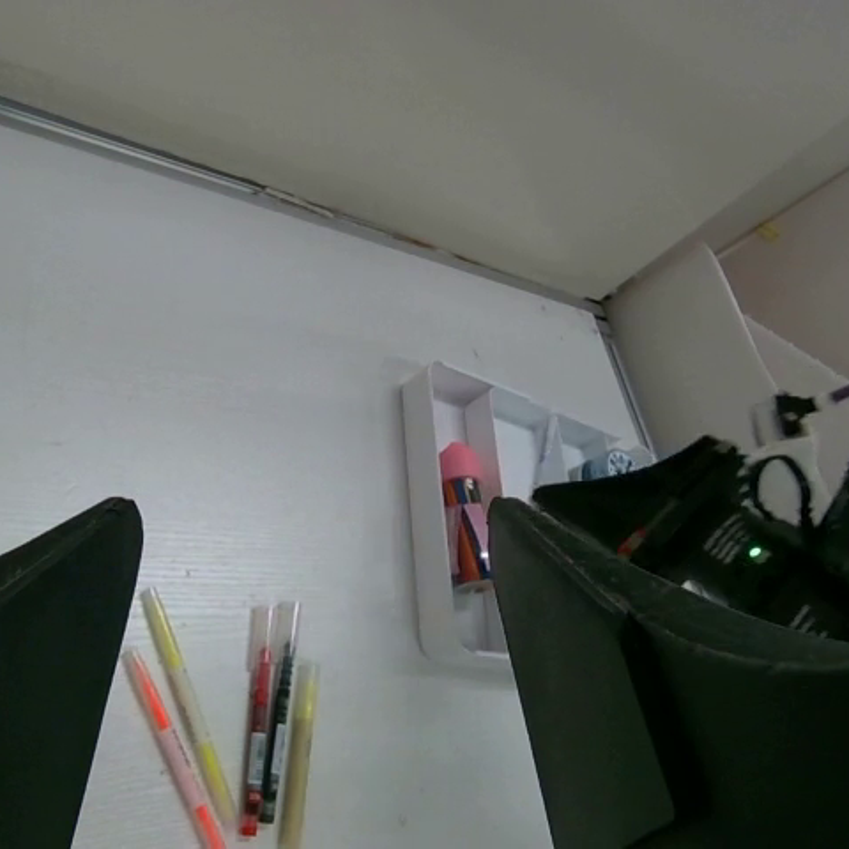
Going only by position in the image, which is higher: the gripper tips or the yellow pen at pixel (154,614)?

The gripper tips are higher in the image.

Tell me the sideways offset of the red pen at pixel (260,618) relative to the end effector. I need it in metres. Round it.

My estimate is 0.05 m to the left.

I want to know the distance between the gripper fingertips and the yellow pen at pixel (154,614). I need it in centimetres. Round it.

The gap is 33 cm.

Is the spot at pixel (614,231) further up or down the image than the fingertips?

The spot at pixel (614,231) is further up in the image.

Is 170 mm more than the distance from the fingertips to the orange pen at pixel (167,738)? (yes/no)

No.

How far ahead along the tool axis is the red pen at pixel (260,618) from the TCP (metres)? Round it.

Looks like 0.12 m.

